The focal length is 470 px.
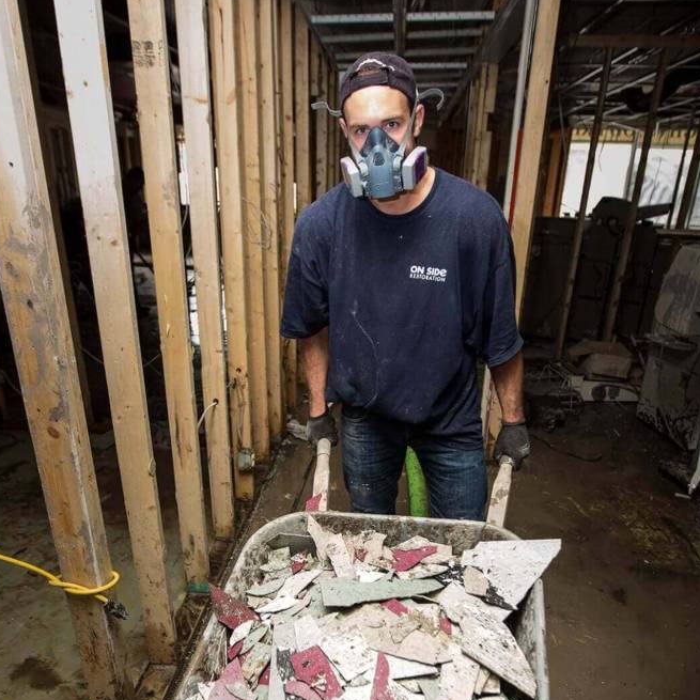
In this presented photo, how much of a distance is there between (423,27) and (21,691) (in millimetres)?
4363

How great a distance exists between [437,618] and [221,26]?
2062 millimetres

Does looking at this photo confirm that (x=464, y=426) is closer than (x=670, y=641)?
Yes

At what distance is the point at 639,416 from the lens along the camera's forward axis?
3554 mm

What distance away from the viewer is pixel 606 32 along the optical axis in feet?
14.9

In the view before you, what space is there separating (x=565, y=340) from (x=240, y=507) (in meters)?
4.36

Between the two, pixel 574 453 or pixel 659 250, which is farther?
pixel 659 250

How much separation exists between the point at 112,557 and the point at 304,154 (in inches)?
101

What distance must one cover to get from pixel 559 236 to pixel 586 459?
2854mm

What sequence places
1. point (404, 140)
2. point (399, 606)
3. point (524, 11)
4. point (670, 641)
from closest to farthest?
point (399, 606), point (404, 140), point (670, 641), point (524, 11)

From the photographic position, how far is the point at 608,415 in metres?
3.69

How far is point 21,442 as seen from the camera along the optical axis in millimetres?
3081

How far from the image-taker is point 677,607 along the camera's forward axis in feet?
6.37

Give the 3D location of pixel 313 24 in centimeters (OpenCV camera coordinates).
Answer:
(-23, -213, 313)

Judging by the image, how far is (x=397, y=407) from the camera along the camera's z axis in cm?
137

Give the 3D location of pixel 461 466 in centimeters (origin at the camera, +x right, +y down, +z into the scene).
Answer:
(35, 37, 145)

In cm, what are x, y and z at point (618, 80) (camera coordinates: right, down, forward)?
(355, -355, 612)

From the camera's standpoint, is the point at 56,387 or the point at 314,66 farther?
the point at 314,66

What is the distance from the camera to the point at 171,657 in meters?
1.65

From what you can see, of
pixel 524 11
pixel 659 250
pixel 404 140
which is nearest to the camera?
pixel 404 140

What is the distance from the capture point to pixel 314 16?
305 cm

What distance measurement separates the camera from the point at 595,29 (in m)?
4.44

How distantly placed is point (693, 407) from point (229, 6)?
11.1 feet
